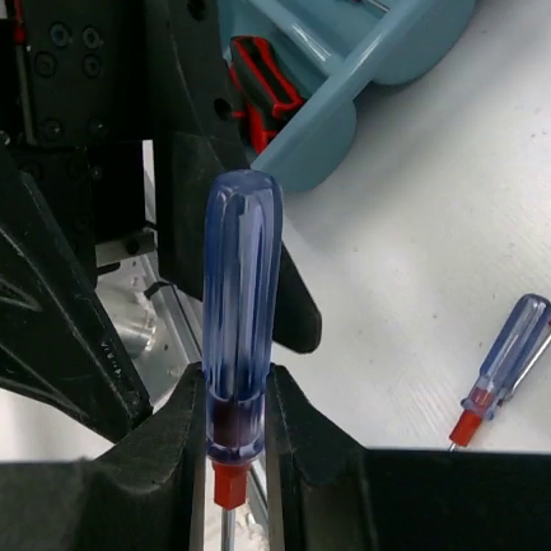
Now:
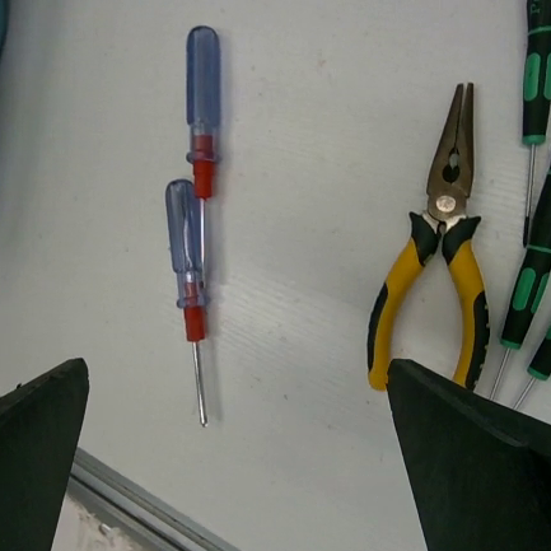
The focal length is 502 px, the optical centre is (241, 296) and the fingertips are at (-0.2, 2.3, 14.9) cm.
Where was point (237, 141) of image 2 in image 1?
out of view
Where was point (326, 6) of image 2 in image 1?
out of view
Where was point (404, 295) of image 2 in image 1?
out of view
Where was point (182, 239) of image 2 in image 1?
[505, 349]
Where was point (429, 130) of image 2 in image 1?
out of view
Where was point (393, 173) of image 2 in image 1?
out of view
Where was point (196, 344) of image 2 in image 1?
[456, 446]
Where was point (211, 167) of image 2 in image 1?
out of view
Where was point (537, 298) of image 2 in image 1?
out of view
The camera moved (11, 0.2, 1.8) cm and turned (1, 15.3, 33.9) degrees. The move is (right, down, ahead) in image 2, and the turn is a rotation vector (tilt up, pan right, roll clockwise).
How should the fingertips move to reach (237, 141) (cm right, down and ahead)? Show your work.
Same point in image 1: out of view, so can't triangulate
Estimated depth ≈ 30.8 cm
Right of the camera = (x - centre x) · depth / focal length = (237 - 241) · 30.8 / 502 = -0.2 cm
Down from the camera = (y - centre y) · depth / focal length = (141 - 296) · 30.8 / 502 = -9.5 cm
From the fingertips = (right, down, depth) - fingertips = (-0.2, -9.5, 30.8) - (-0.2, 2.3, 14.9) = (0.0, -11.8, 15.9) cm
Between the fingers? no
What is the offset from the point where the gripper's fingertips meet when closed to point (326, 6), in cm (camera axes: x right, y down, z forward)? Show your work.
Same point in image 1: out of view, so can't triangulate
Estimated depth ≈ 27.7 cm
Right of the camera = (x - centre x) · depth / focal length = (326 - 241) · 27.7 / 502 = 4.7 cm
Down from the camera = (y - centre y) · depth / focal length = (6 - 296) · 27.7 / 502 = -16.0 cm
From the fingertips = (right, down, depth) - fingertips = (4.7, -16.0, 27.7) - (-0.2, 2.3, 14.9) = (4.9, -18.3, 12.8) cm
Between the fingers? no
